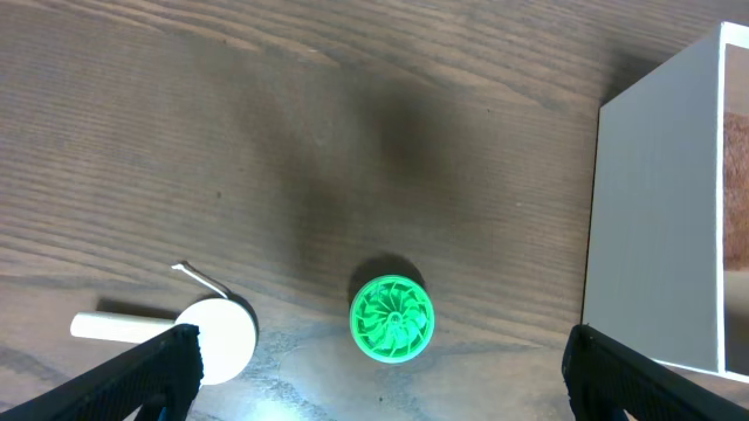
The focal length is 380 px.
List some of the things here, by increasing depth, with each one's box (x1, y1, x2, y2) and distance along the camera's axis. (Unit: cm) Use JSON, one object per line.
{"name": "white box", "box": [583, 22, 749, 382], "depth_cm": 21.0}
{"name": "green plastic cap", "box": [350, 275, 435, 364], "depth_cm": 22.7}
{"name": "white round plastic object", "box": [176, 298, 257, 385], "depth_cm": 23.1}

